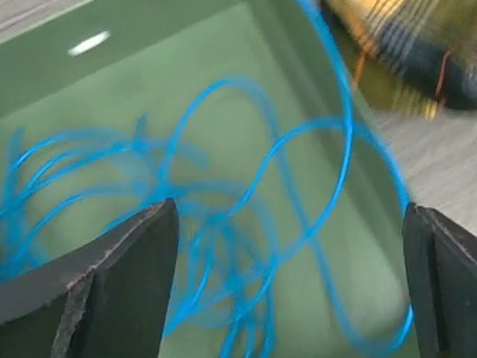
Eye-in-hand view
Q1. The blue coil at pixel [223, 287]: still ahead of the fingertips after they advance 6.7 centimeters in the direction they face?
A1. Nope

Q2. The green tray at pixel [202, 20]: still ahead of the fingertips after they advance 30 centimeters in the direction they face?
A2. Nope

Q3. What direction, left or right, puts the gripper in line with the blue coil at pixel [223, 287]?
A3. Left

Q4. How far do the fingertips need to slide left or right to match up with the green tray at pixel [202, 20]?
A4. Left by 51 millimeters

